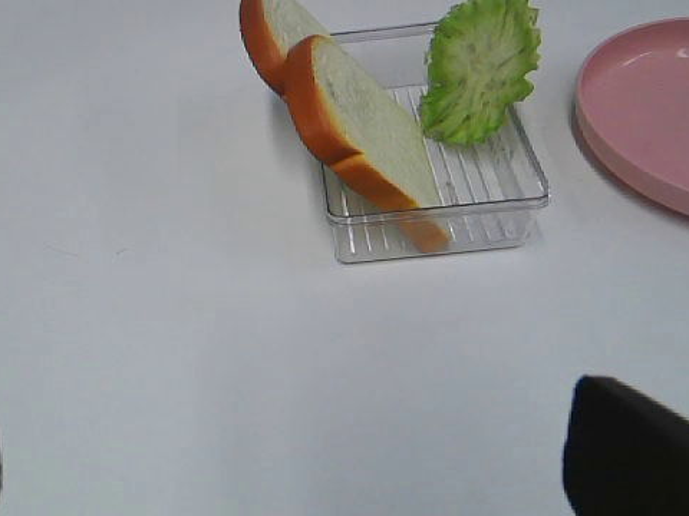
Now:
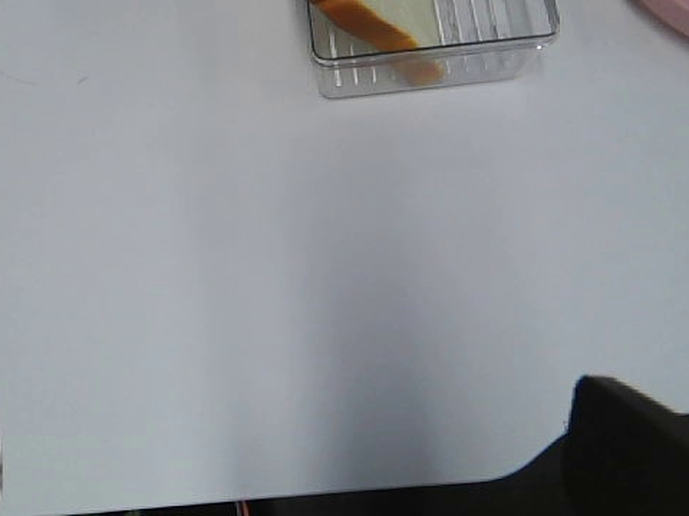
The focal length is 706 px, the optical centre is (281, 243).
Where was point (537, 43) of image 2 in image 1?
[531, 207]
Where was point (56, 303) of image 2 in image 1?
[71, 448]
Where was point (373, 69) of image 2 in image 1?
[384, 232]
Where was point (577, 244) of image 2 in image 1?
hidden
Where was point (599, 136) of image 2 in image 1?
[604, 295]
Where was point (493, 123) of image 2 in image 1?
[500, 284]
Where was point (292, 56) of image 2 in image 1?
[310, 230]
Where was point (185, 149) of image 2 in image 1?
[209, 307]
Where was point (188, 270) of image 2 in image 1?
[206, 416]
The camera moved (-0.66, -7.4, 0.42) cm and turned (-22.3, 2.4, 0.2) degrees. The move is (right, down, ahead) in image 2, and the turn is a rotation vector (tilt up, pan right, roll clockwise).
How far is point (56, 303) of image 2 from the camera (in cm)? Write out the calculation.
Match in image 1: (71, 448)
Lens distortion: small
Corrected for the turn = (71, 448) rotated by (22.3, -2.4, -0.2) degrees = (46, 169)
Shift in y = 169 - 303 = -134 px
Pixels from centre = 169 - 243 = -74 px
Depth = (focal length * move down - pixels from centre * move ahead) / shift = (706 * (-7.4) - (-74) * 0.42) / (-134) = (-5224.4 - (-31.08)) / (-134) = -5193.32 / (-134) = 38.8 cm
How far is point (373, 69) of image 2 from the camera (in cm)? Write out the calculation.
Match in image 1: (384, 232)
Lens distortion: small
Corrected for the turn = (384, 232) rotated by (22.3, -2.4, -0.2) degrees = (361, -59)
Shift in y = -59 - 69 = -128 px
Pixels from centre = -59 - 243 = -302 px
Depth = (focal length * move down - pixels from centre * move ahead) / shift = (706 * (-7.4) - (-302) * 0.42) / (-128) = (-5224.4 - (-126.84)) / (-128) = -5097.56 / (-128) = 39.8 cm
